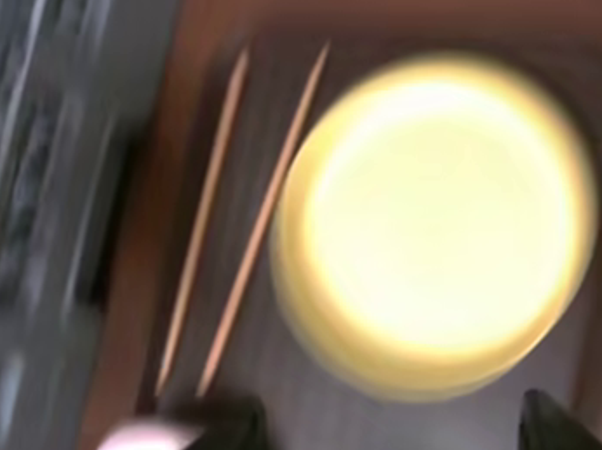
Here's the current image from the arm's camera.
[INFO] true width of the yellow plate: 21.1 centimeters.
